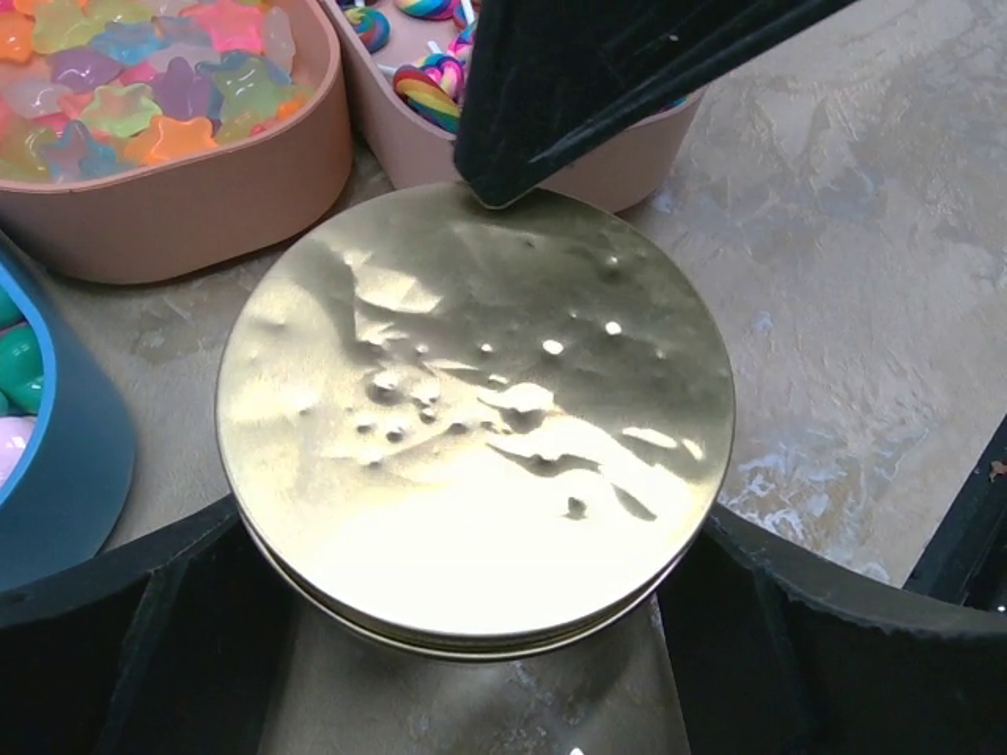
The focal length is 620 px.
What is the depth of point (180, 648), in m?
0.09
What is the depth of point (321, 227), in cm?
10.8
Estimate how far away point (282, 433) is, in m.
0.09
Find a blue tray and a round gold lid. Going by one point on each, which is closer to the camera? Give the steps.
Blue tray: at (65, 491), depth ≈ 11.5 cm
Round gold lid: at (477, 401), depth ≈ 9.3 cm
Depths: 9.3 < 11.5
Answer: round gold lid
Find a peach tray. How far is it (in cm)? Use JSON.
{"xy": [165, 220], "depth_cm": 15.1}
